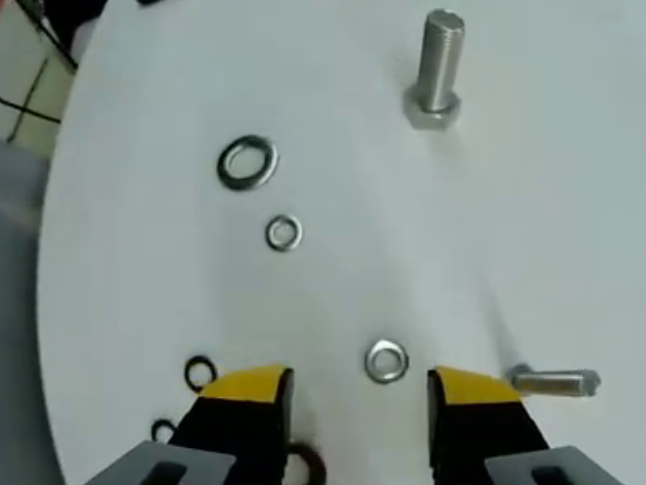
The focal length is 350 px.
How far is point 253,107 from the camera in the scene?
8.15 inches

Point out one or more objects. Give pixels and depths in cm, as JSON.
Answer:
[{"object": "small bolt", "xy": [558, 382], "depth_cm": 9.6}, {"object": "small washer", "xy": [387, 362], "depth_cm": 14.7}, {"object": "large upright bolt", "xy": [440, 65], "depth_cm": 14.8}, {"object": "large washer", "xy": [297, 472], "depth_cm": 13.3}]

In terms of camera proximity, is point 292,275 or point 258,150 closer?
point 292,275

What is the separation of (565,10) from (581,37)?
0.145ft

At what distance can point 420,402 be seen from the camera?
0.14 metres

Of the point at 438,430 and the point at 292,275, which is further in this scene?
the point at 292,275

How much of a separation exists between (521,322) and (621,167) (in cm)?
13.0

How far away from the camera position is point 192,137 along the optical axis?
20.5cm

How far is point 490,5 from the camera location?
22.8 centimetres

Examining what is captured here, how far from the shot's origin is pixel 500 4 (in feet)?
0.75

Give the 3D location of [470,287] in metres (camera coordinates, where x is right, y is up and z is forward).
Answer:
(0.068, -0.022, 0.154)

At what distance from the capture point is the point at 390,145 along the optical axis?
0.607 ft

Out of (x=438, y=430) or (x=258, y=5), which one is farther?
(x=258, y=5)

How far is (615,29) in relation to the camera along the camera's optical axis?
21.1 centimetres

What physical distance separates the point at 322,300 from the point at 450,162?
0.324ft

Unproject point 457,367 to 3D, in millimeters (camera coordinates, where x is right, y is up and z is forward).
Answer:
(58, -56, 142)

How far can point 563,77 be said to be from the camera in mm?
192

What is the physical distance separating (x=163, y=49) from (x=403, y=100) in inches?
8.25
